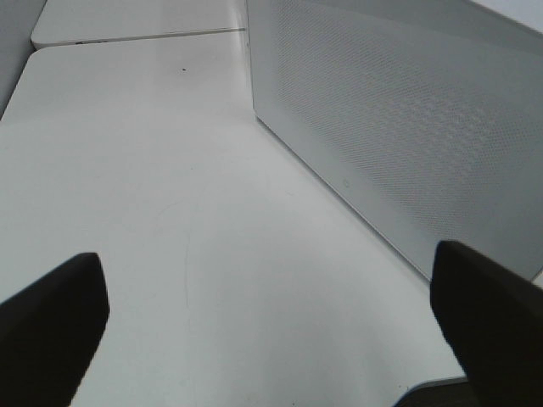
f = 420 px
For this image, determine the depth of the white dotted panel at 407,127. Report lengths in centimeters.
31.6
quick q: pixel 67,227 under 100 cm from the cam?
yes
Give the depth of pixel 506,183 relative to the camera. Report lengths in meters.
0.263
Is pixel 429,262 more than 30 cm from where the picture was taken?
yes
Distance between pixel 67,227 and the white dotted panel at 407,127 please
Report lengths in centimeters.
35.7
